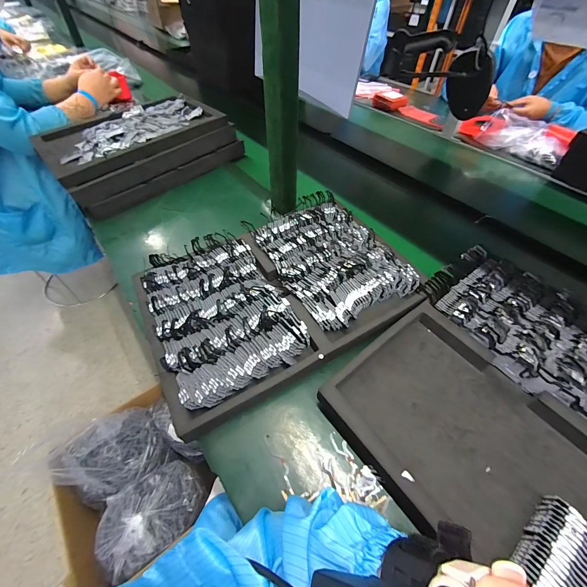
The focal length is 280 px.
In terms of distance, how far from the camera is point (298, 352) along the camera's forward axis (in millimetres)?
402

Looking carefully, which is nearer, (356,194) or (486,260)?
(486,260)

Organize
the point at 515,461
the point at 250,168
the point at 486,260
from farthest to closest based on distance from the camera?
1. the point at 250,168
2. the point at 486,260
3. the point at 515,461

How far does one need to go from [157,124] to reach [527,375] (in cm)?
93.6

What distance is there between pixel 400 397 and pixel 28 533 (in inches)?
46.94

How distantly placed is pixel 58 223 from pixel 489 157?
5.031ft

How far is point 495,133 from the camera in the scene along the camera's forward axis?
0.82 metres

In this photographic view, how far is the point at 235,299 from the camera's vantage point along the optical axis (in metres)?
0.44

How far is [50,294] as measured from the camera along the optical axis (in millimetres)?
1394

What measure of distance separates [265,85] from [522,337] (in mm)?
554

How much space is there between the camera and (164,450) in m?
0.87

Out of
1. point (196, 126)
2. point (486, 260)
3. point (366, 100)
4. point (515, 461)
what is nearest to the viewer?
point (515, 461)

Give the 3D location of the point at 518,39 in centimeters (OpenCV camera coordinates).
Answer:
(81.7, -92.3, 100.5)

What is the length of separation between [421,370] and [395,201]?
0.84 metres

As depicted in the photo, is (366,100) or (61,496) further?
(366,100)

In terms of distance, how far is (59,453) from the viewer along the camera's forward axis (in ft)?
2.37

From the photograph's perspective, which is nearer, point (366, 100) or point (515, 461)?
point (515, 461)

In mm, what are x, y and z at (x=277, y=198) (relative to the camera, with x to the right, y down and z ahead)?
(-34, -203, 588)

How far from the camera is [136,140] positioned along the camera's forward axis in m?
0.68

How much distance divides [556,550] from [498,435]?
10.8 centimetres

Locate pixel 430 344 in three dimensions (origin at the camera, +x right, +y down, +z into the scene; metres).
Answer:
(0.203, 0.076, 0.409)

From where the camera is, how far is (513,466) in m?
0.32

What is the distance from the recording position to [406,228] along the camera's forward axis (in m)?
1.09
